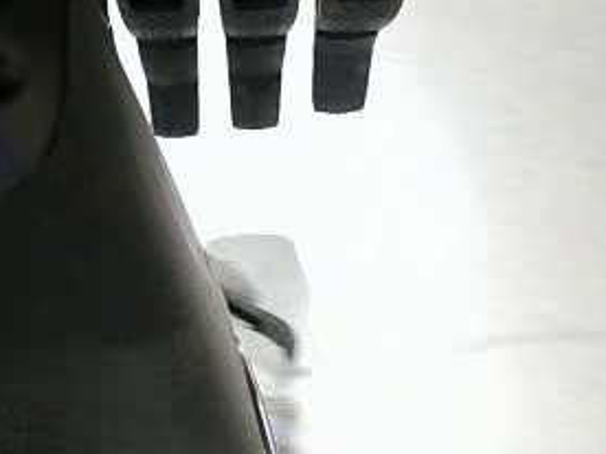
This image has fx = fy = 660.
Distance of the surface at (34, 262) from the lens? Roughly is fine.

6 cm

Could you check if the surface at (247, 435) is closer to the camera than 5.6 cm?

no

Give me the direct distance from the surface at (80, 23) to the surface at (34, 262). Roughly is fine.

2 cm

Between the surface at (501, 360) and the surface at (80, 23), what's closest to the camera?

the surface at (80, 23)

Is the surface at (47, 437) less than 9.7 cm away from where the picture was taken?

yes

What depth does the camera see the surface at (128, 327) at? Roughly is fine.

7 cm

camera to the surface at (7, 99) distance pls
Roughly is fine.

5 cm

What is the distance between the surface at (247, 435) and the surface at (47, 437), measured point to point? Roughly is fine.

3 cm

